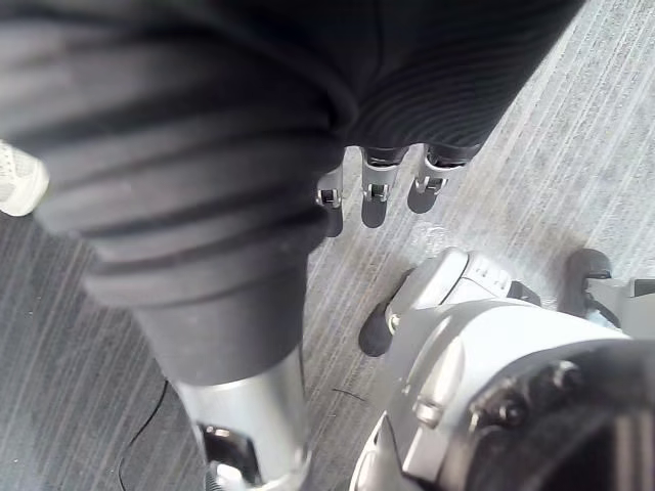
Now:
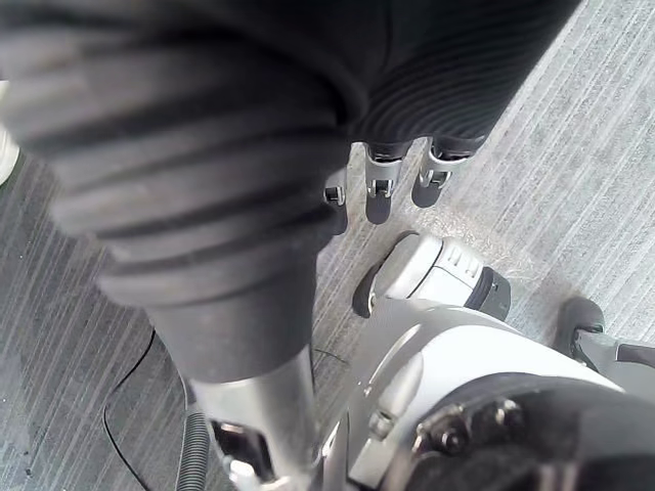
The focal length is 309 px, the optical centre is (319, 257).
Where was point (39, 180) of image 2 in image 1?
[47, 236]
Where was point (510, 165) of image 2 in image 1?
[512, 191]
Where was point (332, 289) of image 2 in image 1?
[345, 326]
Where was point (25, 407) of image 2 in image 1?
[37, 467]
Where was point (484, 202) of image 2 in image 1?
[491, 228]
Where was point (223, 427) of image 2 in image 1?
on the gripper
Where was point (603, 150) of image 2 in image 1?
[603, 170]
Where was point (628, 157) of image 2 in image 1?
[629, 174]
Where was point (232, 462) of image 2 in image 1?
on the gripper
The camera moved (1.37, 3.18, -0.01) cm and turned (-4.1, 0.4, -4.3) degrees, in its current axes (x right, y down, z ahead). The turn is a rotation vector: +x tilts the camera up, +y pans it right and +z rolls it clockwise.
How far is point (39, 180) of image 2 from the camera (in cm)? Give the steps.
Same point in image 1: (47, 236)
Lens distortion: small
Corrected for the turn = (47, 236) rotated by (4.1, -0.4, 4.3) degrees = (44, 193)
Disparity in y = 193 - 180 = 13 px
Pixels from centre = 193 - 257 = -64 px
Depth = (focal length * move down - pixels from centre * move ahead) / disparity = (309 * 3.18 - (-64) * (-0.01)) / 13 = (982.62 - 0.64) / 13 = 981.98 / 13 = 75.5 cm
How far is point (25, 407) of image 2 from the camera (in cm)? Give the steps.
Same point in image 1: (37, 467)
Lens distortion: too large to triangulate
Depth ~ 87.4 cm
